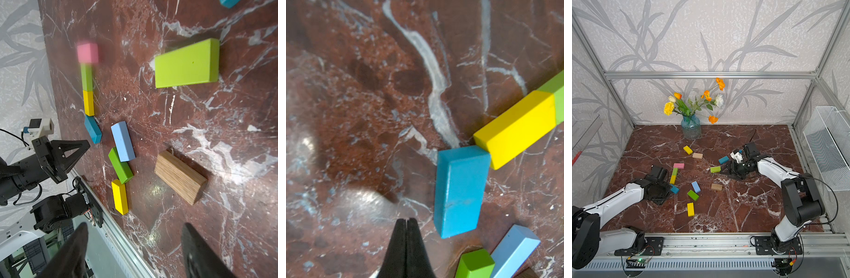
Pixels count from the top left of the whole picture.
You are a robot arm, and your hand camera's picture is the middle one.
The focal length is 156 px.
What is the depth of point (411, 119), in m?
0.088
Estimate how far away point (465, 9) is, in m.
0.075
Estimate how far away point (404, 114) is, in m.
0.085
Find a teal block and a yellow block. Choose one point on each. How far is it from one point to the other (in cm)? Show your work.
Teal block: pixel (459, 190), depth ≈ 9.7 cm
Yellow block: pixel (517, 128), depth ≈ 9.5 cm
Difference across the image ≈ 5.0 cm
Depth difference = 9.7 - 9.5 = 0.2 cm
Distance = sqrt(difference across the image^2 + depth difference^2) = sqrt(5.0^2 + 0.2^2) = 5.0 cm
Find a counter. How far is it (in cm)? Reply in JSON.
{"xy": [306, 121], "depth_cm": 7.3}
